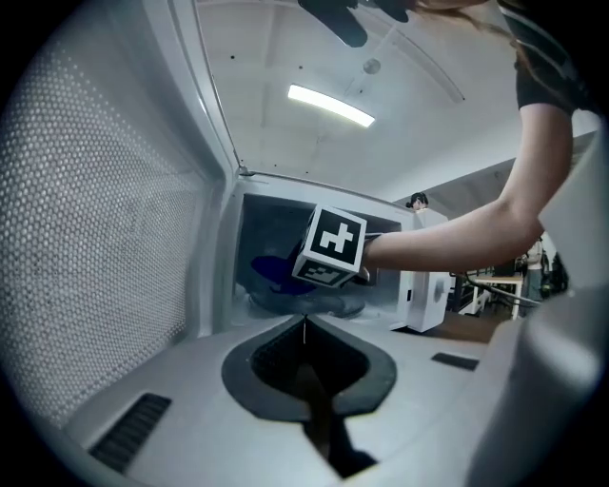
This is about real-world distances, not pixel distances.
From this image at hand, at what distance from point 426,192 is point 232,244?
3073mm

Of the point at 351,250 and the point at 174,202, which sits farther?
the point at 351,250

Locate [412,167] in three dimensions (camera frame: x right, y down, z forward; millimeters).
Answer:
(2041, -1421, 2140)

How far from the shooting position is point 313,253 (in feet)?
0.47

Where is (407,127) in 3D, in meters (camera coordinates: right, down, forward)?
(2.007, -2.237, 1.962)

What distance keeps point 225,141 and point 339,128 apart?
11.938ft

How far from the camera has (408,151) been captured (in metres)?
2.17

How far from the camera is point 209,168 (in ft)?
0.34

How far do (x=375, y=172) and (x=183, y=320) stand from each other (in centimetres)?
392.3

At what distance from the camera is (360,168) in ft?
11.65

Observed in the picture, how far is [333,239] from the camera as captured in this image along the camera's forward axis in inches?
5.92

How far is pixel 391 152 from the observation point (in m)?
2.54

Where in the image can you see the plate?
(319, 306)

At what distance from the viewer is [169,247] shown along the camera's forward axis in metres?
0.07

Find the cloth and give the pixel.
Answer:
(271, 271)

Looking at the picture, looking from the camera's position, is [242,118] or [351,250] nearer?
[351,250]

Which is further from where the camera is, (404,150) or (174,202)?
(404,150)

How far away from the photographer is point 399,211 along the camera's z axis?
0.807 ft

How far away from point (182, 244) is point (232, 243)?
0.08 meters
